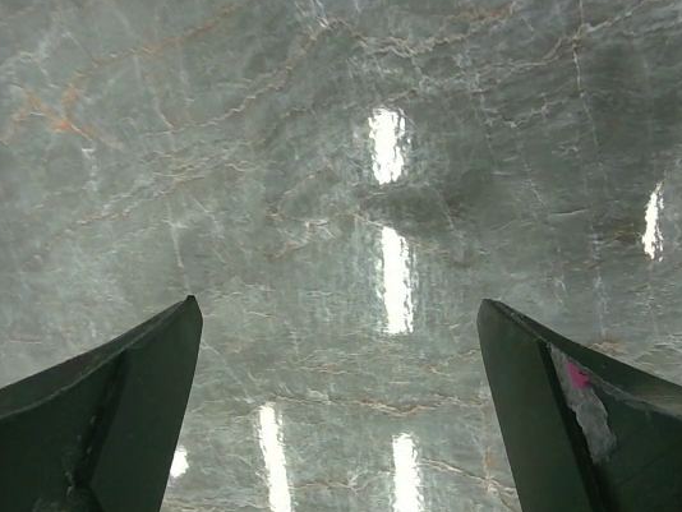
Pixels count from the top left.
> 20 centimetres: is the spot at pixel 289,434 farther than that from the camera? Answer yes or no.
Yes
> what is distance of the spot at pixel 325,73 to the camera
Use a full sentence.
The distance between the lens and the spot at pixel 325,73 is 18.6 centimetres.
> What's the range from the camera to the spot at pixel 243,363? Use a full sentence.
The distance between the camera and the spot at pixel 243,363 comes out to 25.2 centimetres.
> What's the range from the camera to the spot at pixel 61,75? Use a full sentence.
The depth of the spot at pixel 61,75 is 24.2 centimetres.
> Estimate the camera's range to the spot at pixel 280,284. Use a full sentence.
Measured from the camera, the spot at pixel 280,284 is 22.7 centimetres away.
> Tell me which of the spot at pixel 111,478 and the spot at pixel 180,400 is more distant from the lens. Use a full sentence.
Looking at the spot at pixel 111,478 and the spot at pixel 180,400, the one further back is the spot at pixel 180,400.
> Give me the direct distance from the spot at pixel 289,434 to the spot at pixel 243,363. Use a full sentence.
Measured in 3D, the distance from the spot at pixel 289,434 to the spot at pixel 243,363 is 4.3 centimetres.
